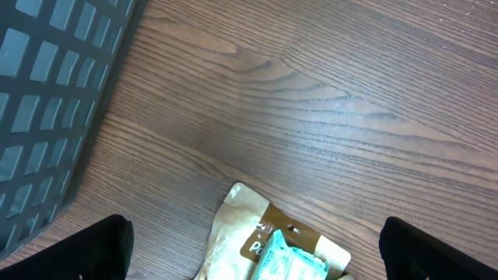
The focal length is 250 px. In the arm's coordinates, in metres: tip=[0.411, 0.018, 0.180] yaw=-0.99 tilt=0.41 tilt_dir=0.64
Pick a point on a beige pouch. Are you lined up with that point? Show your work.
Beige pouch: pixel (250, 218)
Spot straight below the gripper: (253, 163)
Error right in the picture ~ -0.003 m
Error up in the picture ~ -0.056 m
Picture right, in the arm's axes = (cos(yaw), sin(yaw)) = (cos(-0.99), sin(-0.99)) = (0.549, -0.836)
Picture up, in the arm's axes = (-sin(yaw), cos(yaw)) = (0.836, 0.549)
Move = error right * picture right + error up * picture up = -0.003 * (0.549, -0.836) + (-0.056) * (0.836, 0.549) = (-0.048, -0.028) m
New position = tip + move = (0.411, 0.018) + (-0.048, -0.028) = (0.363, -0.010) m
Length of the move = sqrt((-0.048)**2 + (-0.028)**2) = 0.056 m
Lined up (within 0.02 m)? 0.056 >= 0.02, so no
